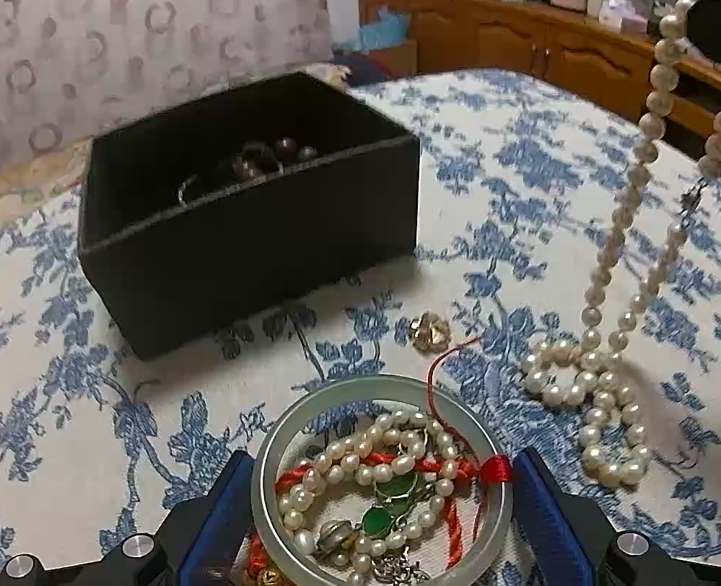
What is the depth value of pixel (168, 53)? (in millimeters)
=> about 1636 mm
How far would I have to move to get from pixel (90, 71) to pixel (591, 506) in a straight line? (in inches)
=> about 83.4 in
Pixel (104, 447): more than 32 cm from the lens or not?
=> no
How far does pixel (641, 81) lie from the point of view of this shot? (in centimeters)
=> about 98.0 cm
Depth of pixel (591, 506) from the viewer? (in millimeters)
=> about 78 mm
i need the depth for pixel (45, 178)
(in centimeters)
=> about 98.4 cm
